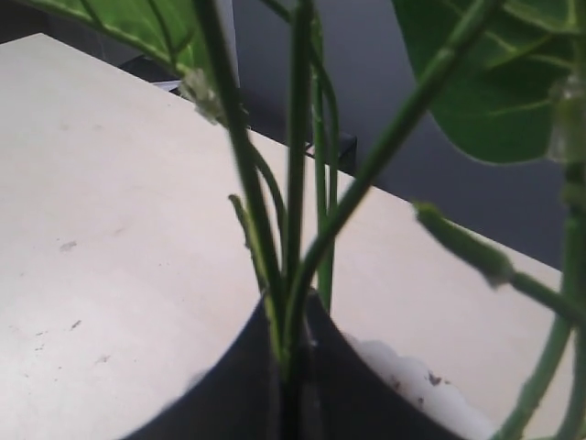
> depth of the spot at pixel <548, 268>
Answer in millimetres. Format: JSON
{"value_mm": 286}
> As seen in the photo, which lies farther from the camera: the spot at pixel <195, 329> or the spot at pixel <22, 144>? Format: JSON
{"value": "spot at pixel <22, 144>"}
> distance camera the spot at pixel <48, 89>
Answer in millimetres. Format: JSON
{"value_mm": 460}
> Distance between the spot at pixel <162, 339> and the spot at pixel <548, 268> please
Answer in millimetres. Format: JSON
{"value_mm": 237}
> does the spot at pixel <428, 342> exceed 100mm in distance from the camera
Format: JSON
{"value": true}
